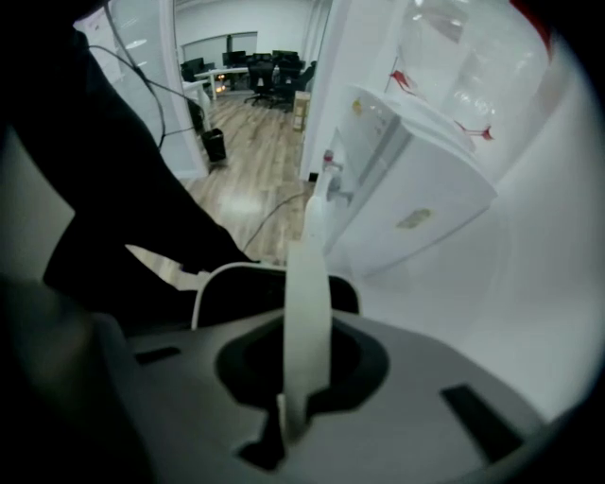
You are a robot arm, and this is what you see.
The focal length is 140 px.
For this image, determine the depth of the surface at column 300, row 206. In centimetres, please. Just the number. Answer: 104
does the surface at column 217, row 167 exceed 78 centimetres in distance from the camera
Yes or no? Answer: Yes
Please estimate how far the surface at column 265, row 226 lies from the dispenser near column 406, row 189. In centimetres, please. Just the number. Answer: 87
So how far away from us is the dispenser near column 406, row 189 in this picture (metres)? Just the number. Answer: 0.15
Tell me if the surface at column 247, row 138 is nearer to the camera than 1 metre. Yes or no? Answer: No
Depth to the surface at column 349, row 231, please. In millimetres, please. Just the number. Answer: 260
